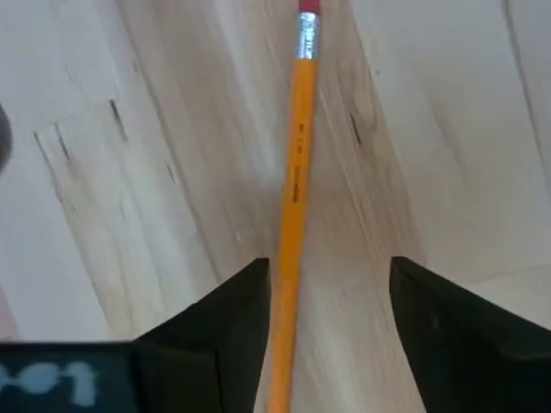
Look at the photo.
Input: How far sideways must you move the gripper to be aligned with the orange pencil near (305,52)?
Output: 8 mm to the left.
Input: What's the camera's distance to the orange pencil near (305,52)?
Output: 123 mm.
Input: Seen from my wrist camera, is the orange pencil near (305,52) above or below my line, and how far?
Output: 63 mm up.
